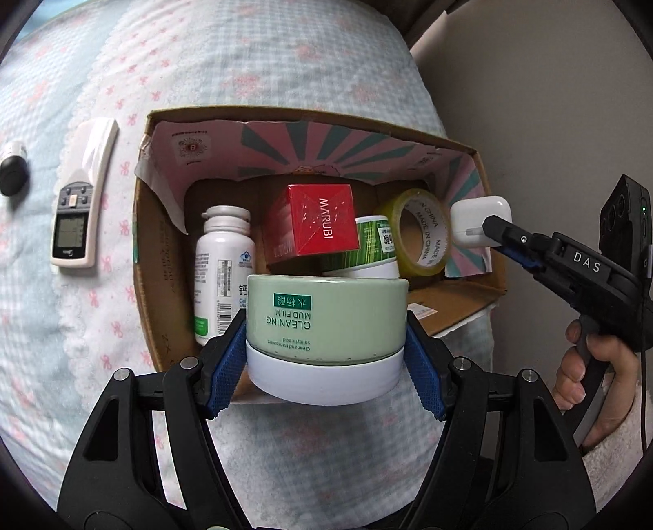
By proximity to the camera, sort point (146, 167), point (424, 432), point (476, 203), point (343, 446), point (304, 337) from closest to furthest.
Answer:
point (304, 337)
point (146, 167)
point (476, 203)
point (343, 446)
point (424, 432)

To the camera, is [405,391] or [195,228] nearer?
[195,228]

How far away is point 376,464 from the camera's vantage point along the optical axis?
0.245 m

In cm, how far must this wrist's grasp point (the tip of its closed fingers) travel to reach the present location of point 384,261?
9.1

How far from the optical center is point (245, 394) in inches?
5.24

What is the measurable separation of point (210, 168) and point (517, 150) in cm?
57.1

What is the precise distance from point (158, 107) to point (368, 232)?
276 millimetres

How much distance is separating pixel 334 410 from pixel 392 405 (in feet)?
0.260

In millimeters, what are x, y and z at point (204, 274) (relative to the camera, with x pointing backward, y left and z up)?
(-166, 88, -15)

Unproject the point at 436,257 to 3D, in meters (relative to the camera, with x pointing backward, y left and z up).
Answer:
(-0.274, -0.128, -0.005)

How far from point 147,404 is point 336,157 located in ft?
0.757

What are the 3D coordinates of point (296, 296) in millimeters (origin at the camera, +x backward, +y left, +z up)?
(-82, 10, -14)

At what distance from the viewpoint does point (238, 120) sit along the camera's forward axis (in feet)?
0.470

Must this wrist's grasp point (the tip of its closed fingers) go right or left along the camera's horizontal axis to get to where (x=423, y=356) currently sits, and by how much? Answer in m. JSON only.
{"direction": "right", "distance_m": 0.035}

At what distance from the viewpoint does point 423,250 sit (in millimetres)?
295

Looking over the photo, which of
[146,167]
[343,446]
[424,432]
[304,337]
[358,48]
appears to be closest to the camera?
[304,337]

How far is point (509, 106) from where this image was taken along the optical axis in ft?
1.221

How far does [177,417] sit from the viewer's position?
49mm

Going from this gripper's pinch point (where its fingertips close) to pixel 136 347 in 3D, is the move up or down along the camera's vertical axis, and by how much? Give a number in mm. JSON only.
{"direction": "down", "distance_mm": 56}

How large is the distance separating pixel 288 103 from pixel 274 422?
0.366 metres

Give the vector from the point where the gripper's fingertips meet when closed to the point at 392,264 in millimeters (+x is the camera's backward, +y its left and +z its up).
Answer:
(-77, -55, 26)

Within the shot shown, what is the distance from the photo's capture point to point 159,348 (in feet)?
0.353

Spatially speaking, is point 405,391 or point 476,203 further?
point 405,391

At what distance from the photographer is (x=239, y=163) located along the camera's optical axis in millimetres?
197

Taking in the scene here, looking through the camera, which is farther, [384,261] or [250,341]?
[384,261]

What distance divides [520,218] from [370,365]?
1.790ft

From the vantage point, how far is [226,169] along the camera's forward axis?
0.202 meters
